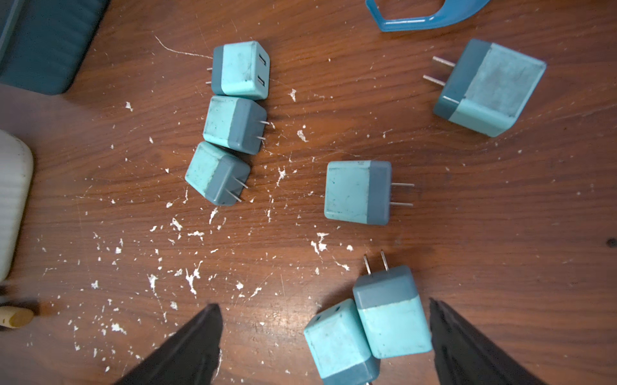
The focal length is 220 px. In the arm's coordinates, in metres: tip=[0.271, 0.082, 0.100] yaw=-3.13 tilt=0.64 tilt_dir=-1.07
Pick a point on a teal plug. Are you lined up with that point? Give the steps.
Teal plug: pixel (241, 60)
Spot straight below the gripper: (353, 270)
Offset right in the picture ≈ -0.091 m
Offset up in the picture ≈ 0.168 m
Picture right, in the arm's axes = (cos(yaw), sin(yaw)) = (cos(-3.13), sin(-3.13)) = (-1.000, -0.012)
Picture up, in the arm's axes = (-sin(yaw), cos(yaw)) = (0.012, -1.000)
Move = offset right * picture right + offset up * picture up = -0.091 * (-1.000, -0.012) + 0.168 * (0.012, -1.000) = (0.093, -0.167) m
Target = tip + move = (0.271, 0.082) + (0.093, -0.167) = (0.364, -0.085) m
Length of the move = sqrt(0.093^2 + (-0.167)^2) = 0.191 m
Lined up (within 0.02 m)? 0.191 >= 0.02, so no
